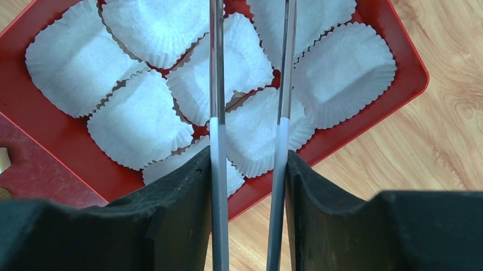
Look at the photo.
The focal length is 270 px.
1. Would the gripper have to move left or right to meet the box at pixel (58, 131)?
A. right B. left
B
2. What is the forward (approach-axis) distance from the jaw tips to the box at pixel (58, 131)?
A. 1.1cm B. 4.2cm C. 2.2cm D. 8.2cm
B
